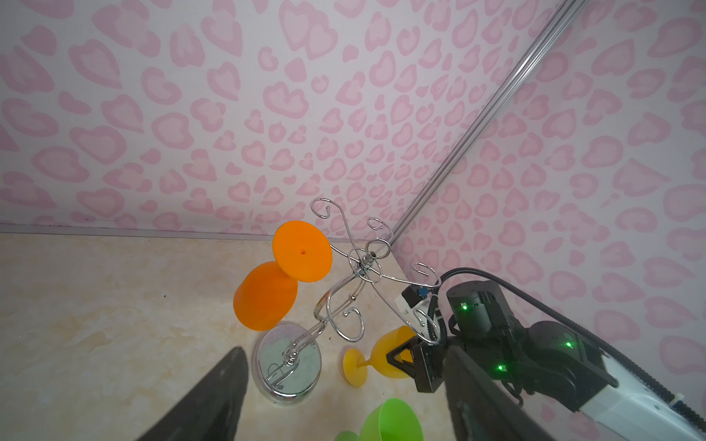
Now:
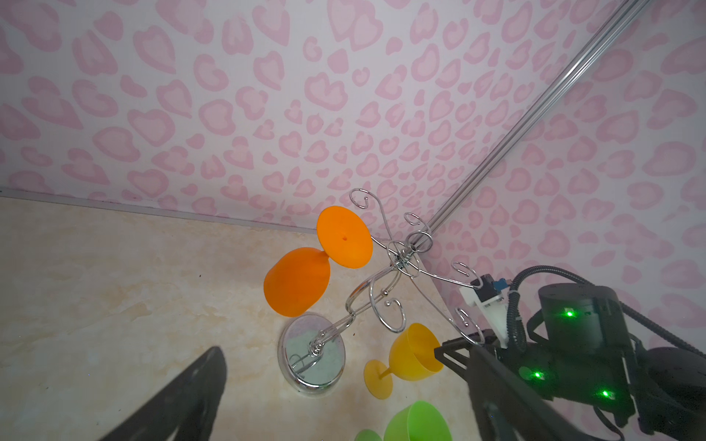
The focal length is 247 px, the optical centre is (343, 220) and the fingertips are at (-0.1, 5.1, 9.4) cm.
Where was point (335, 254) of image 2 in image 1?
[291, 270]
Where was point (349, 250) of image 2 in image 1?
[305, 266]
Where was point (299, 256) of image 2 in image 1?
[265, 271]
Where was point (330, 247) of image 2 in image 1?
[286, 264]
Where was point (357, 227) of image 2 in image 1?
[315, 239]
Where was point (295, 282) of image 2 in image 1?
[262, 297]
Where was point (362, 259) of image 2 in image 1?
[321, 272]
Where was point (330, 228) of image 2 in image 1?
[287, 244]
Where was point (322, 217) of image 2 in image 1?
[278, 233]
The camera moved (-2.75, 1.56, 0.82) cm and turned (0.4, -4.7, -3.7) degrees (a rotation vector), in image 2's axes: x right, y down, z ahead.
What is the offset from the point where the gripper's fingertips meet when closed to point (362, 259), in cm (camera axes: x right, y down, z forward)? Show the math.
Same point in image 1: (321, 272)
Lens distortion: small
Without the rotation = (321, 272) rotated by (-0.4, 4.7, 3.7) degrees = (338, 273)
Parallax in x = 338 − 362 = -24 px
Pixels from centre = 338 − 343 = -5 px
Depth = (focal length × move right − pixels from centre × move ahead) / parallax = (247 × (-2.75) − (-5) × 0.82) / (-24) = (-679.25 − (-4.1)) / (-24) = -675.15 / (-24) = 28.1 cm
Right of the camera ≈ 2.2 cm
Down from the camera ≈ 4.1 cm
Offset = (right, down, depth) − fingertips = (2.2, 4.1, 28.1) − (-0.1, 5.1, 9.4) = (2.3, -1.0, 18.7) cm
Is that point where the fingertips would close? no
